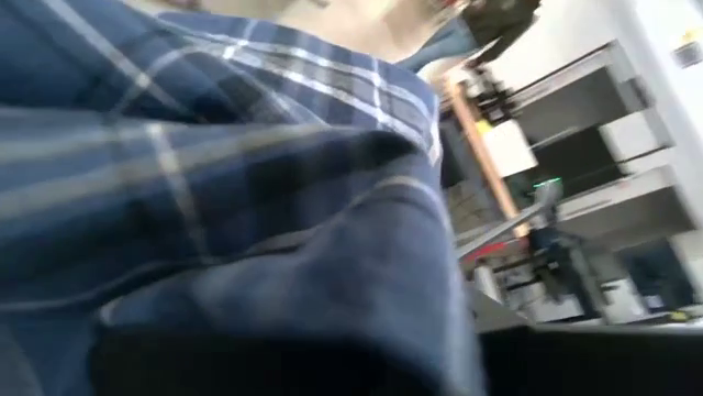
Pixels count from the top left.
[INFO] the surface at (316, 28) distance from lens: 99 inches
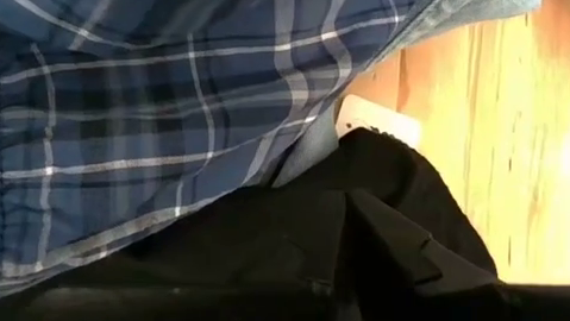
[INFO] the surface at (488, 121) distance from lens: 10 inches
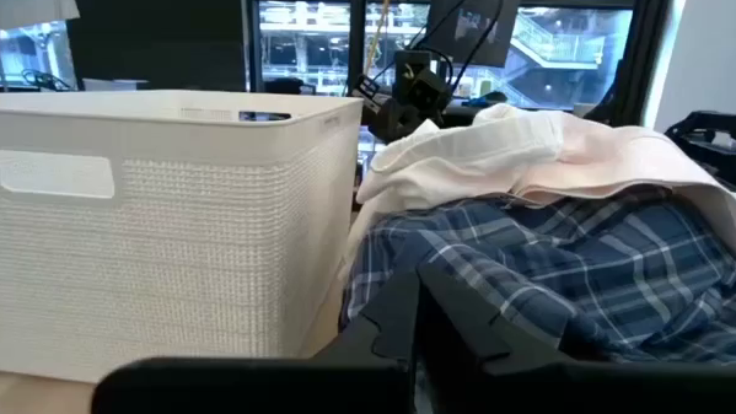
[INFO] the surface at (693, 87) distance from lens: 86 inches
